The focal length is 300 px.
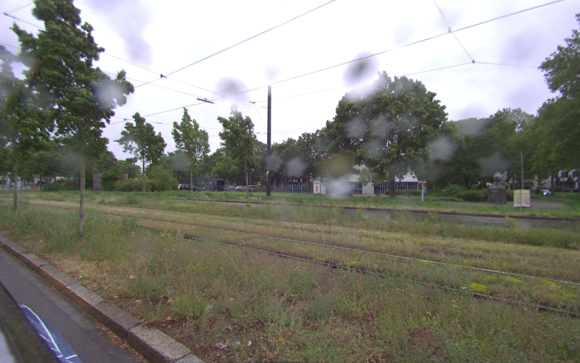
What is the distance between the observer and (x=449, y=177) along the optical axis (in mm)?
49309

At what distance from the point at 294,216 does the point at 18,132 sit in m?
11.4

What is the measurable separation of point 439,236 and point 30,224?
11572mm

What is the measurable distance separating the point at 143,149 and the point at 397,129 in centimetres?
2112

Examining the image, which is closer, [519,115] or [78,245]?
[78,245]

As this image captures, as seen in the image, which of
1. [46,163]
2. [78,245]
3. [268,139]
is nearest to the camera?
[78,245]

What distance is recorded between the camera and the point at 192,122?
21.0 meters

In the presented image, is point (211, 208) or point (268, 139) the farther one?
point (268, 139)

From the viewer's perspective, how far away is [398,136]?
30.3m

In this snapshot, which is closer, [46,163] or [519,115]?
[46,163]

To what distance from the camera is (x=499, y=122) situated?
206 ft

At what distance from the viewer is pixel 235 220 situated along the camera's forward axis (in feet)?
41.4

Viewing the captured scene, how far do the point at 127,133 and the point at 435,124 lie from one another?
88.8ft

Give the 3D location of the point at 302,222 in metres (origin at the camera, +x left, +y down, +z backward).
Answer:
(-0.69, 1.64, -12.23)

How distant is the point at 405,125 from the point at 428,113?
3.07 metres

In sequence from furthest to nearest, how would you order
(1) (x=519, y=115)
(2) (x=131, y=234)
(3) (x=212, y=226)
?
1. (1) (x=519, y=115)
2. (3) (x=212, y=226)
3. (2) (x=131, y=234)

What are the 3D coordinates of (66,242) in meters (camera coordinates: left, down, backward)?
(4.47, 1.24, -6.17)

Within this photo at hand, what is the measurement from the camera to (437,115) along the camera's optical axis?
90.5 ft

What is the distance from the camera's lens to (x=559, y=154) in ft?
90.3

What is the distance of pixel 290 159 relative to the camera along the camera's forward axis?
45.8 m

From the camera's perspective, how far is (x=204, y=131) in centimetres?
2144

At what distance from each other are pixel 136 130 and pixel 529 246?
2518 centimetres

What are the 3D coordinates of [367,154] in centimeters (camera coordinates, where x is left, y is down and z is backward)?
(-743, -231, -2744)
